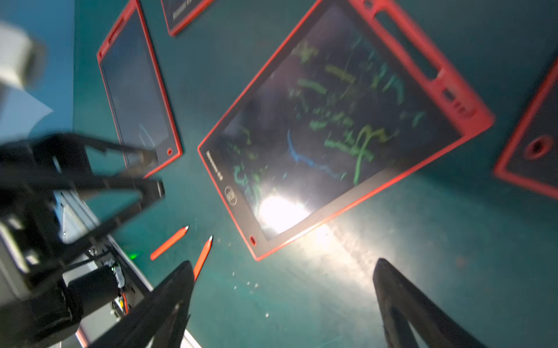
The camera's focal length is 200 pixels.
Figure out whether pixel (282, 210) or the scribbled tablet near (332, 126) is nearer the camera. The scribbled tablet near (332, 126).
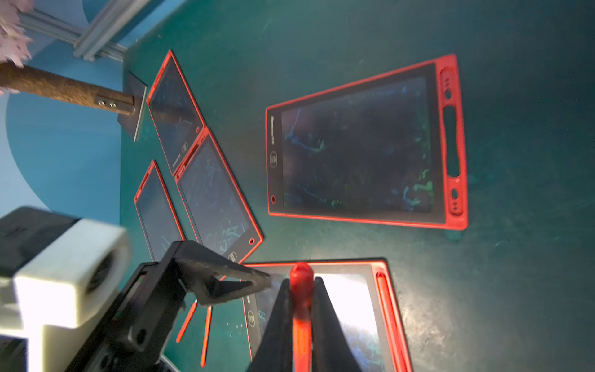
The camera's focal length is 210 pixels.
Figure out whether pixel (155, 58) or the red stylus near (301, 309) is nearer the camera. The red stylus near (301, 309).
